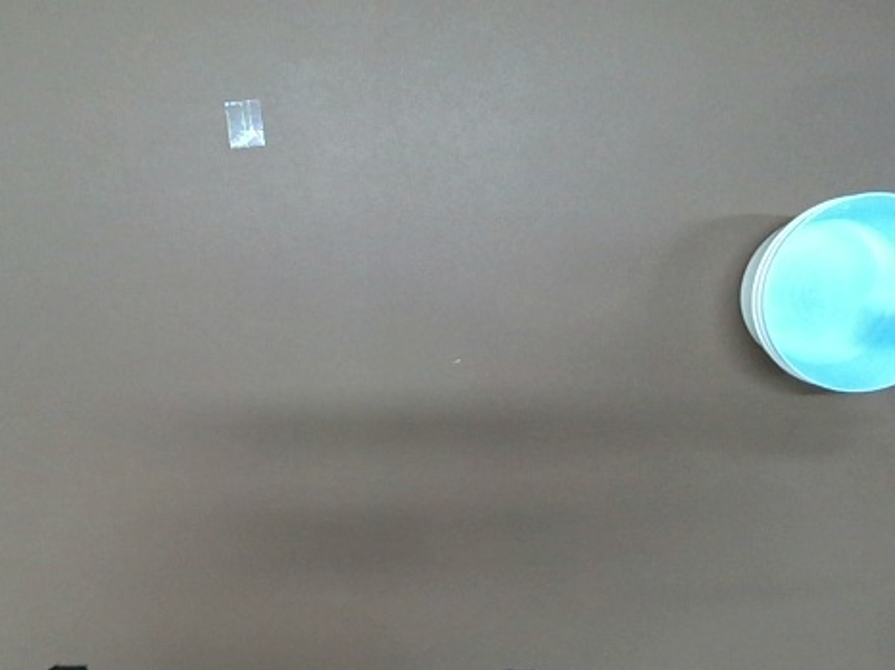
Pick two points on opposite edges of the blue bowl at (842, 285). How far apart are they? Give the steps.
Physical span ≈ 12.4 cm
Edges: (847, 196), (847, 390)
Span in pixels = 390 - 196 = 194 px
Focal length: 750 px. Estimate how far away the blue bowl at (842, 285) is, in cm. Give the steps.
Depth = focal length · physical span / span in pixels = 750 · 12.4 / 194 = 47.9 cm
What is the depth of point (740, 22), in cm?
46.9
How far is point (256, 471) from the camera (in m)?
0.56
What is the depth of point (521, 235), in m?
0.51
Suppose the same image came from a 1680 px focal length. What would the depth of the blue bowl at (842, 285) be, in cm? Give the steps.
Depth = focal length · physical span / span in pixels = 1680 · 12.4 / 194 = 107.4 cm
